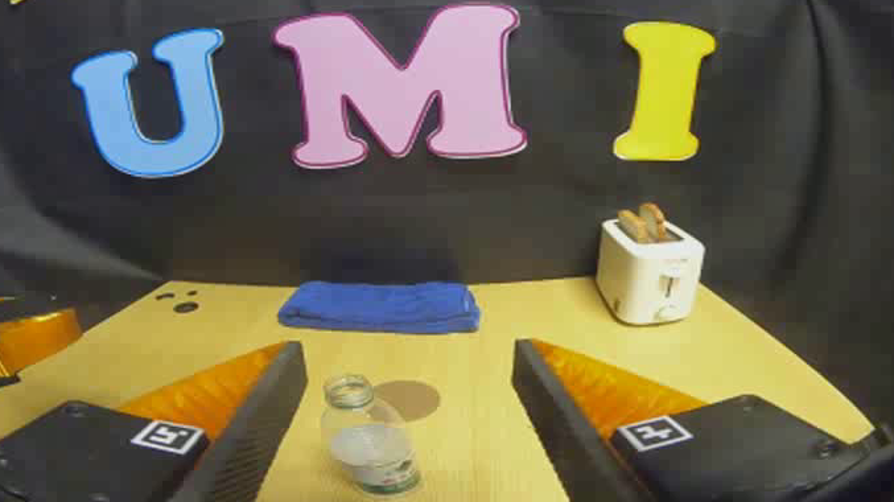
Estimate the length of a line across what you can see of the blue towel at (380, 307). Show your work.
Actual size ~ 35.5 cm
Edges: (283, 306), (477, 308)
Apparent size = sqrt((477 - 283)**2 + (308 - 306)**2) = 194 px
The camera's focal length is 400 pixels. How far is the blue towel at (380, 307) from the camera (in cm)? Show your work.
Distance = focal length * actual size / apparent size = 400 * 35.5 / 194 = 73.2 cm
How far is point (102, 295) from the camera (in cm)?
69.0
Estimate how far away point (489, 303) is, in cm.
70.1
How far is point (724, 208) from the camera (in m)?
0.649
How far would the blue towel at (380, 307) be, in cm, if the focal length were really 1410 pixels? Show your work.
Distance = focal length * actual size / apparent size = 1410 * 35.5 / 194 = 258.0 cm
